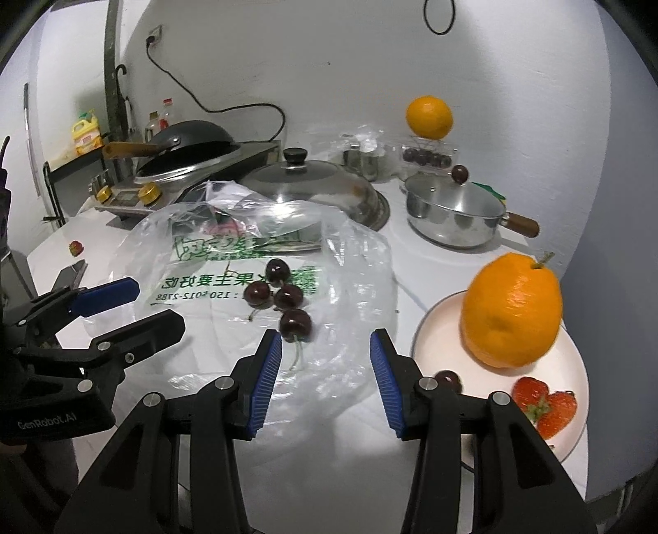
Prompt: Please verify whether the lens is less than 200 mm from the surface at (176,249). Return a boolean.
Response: false

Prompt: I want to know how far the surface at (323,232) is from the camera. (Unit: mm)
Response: It's 262 mm away.

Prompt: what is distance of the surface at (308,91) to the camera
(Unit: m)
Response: It's about 0.552 m away.

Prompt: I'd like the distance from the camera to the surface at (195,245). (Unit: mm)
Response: 312 mm.

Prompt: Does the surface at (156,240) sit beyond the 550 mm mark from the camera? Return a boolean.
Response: false

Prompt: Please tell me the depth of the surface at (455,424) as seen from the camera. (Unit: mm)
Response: 56 mm or so.

